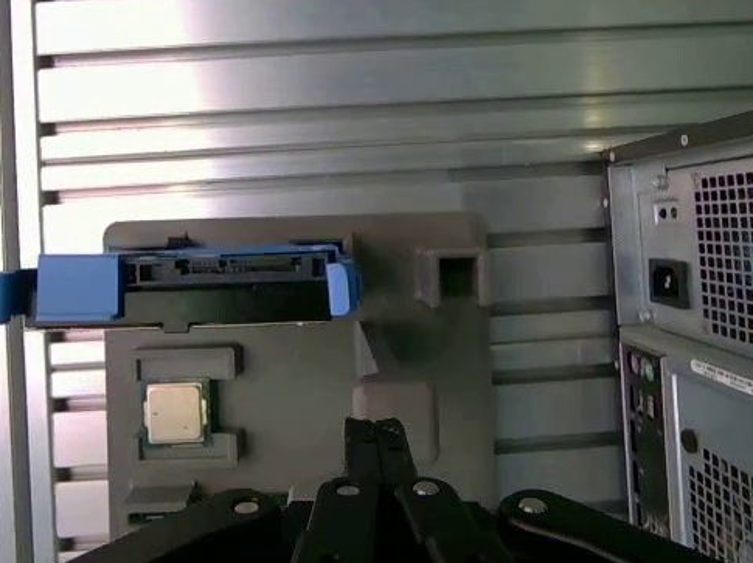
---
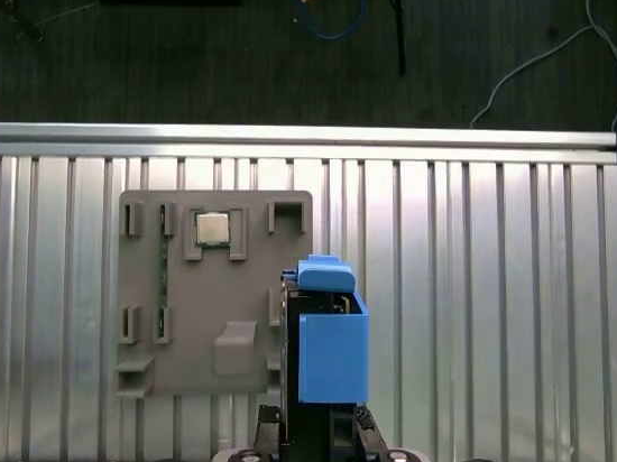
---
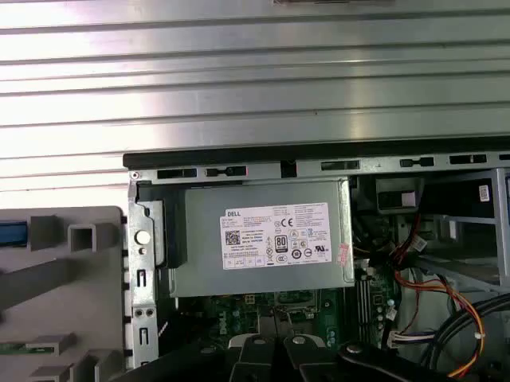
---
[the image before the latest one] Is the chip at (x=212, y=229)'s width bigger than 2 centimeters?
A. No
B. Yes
B
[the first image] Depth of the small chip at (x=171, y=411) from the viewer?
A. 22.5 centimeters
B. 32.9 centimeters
B
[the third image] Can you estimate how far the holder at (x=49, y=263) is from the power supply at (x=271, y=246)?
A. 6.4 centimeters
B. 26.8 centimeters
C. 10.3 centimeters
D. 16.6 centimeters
B
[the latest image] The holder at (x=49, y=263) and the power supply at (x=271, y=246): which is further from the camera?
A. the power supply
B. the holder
B
